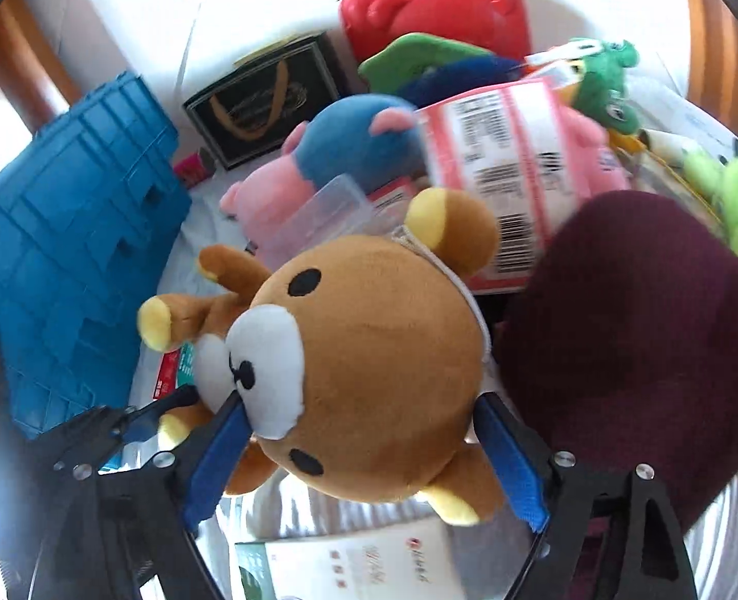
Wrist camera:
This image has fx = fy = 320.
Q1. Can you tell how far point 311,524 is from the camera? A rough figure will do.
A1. 7 in from the camera.

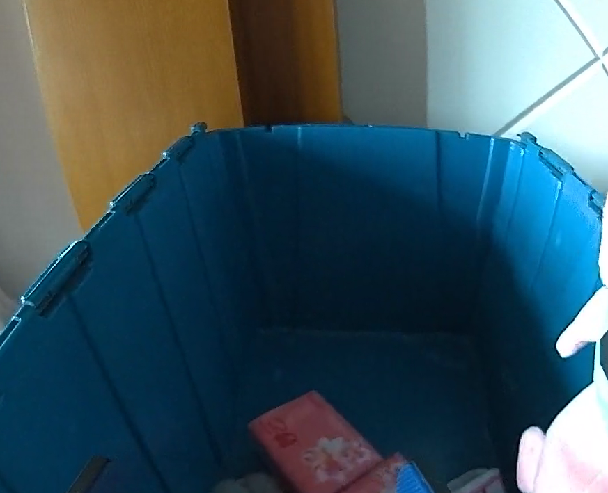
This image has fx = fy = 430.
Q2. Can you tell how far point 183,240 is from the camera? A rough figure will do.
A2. 15 in from the camera.

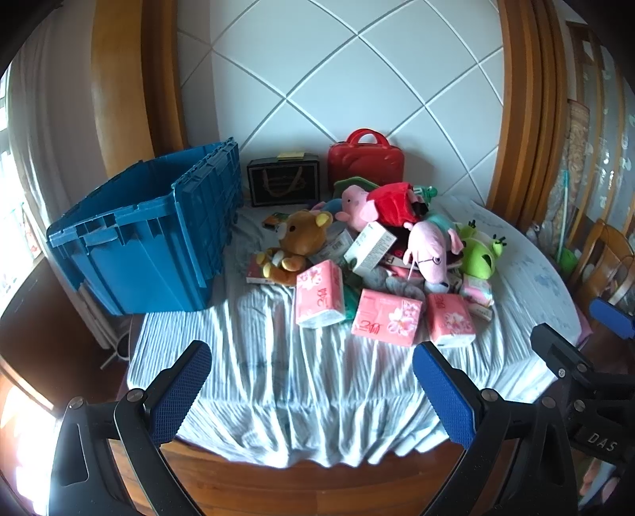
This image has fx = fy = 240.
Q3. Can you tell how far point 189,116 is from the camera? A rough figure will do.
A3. 31 in from the camera.

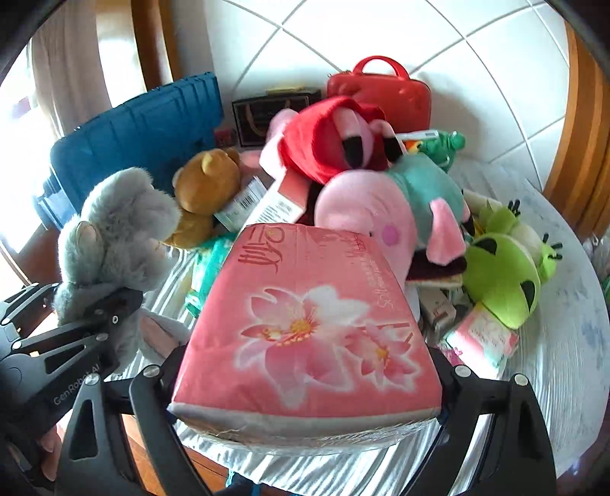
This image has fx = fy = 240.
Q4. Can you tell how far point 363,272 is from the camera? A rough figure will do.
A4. 5 in from the camera.

